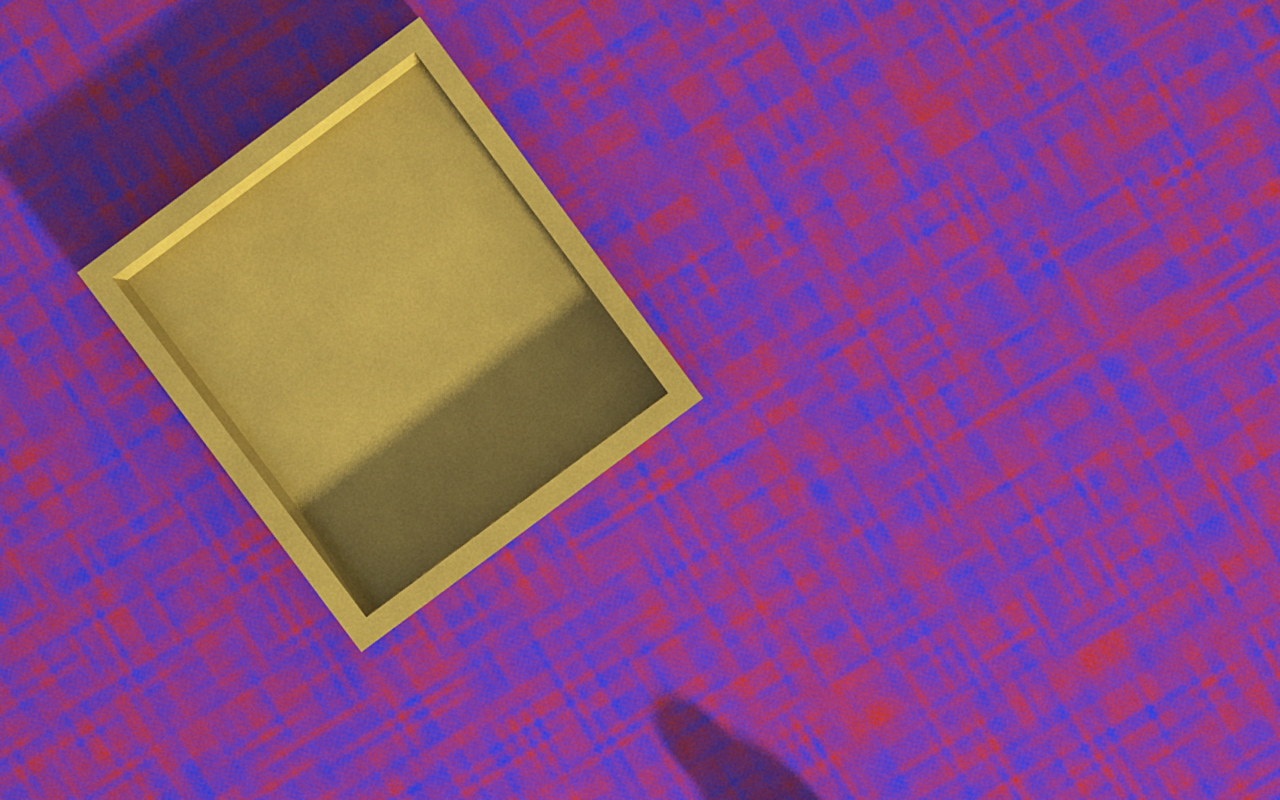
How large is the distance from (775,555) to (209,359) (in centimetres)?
14.7

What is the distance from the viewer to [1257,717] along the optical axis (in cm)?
48.9

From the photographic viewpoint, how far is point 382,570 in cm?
48.5

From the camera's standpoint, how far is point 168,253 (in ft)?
1.585

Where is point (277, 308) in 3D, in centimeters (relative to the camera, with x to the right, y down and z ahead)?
(-8.9, -2.2, 48.3)

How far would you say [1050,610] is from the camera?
488mm

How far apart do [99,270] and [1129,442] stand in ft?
0.831

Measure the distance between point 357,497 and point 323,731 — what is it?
0.059 m

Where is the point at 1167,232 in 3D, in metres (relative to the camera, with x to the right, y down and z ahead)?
(0.130, -0.041, 0.486)

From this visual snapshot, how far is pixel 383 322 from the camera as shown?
483mm

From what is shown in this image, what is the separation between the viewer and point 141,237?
469 mm

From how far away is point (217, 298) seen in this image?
483 millimetres

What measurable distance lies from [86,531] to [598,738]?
0.448 ft

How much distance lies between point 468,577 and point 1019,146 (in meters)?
0.172

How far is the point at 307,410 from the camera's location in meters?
0.484

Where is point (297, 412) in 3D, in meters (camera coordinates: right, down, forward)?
(-0.084, 0.003, 0.484)

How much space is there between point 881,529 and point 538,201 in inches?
4.60

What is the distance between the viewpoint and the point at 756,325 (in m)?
0.487
